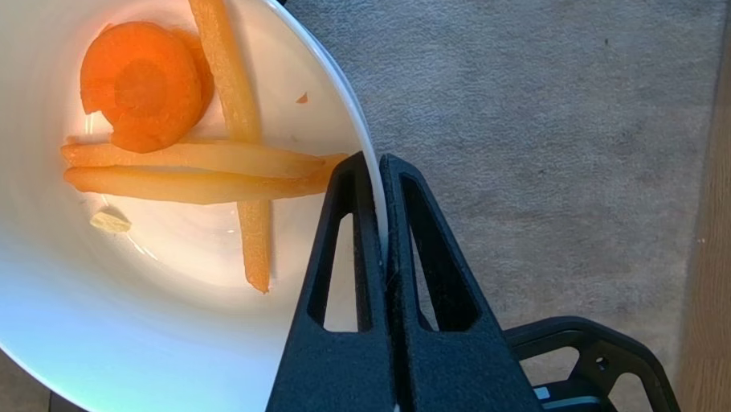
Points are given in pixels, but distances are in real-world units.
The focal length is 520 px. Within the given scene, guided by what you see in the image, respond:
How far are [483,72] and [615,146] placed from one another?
0.701ft

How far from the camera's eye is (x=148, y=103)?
135mm

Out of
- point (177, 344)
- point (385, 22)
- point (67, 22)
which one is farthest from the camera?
point (385, 22)

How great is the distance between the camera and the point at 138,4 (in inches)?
5.16

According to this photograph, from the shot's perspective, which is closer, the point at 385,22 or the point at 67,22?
the point at 67,22

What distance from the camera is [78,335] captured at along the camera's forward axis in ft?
0.473

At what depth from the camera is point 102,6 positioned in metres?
0.129

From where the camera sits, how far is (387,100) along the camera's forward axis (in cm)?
74.7

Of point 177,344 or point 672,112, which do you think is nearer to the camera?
point 177,344

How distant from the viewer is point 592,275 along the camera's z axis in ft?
2.615

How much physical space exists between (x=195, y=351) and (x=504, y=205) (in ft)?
2.215

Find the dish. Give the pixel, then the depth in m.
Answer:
(59, 300), 0.147 m

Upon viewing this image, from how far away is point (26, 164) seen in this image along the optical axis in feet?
0.471

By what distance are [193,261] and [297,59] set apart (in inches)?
2.94

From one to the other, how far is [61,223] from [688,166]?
81.0 centimetres

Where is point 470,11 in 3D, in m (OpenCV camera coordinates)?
(0.143, -0.268, 0.710)

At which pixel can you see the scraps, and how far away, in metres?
(173, 139), 0.141 metres

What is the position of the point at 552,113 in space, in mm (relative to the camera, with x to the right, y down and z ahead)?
(262, -131, 739)

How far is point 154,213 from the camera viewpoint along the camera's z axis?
16.1cm
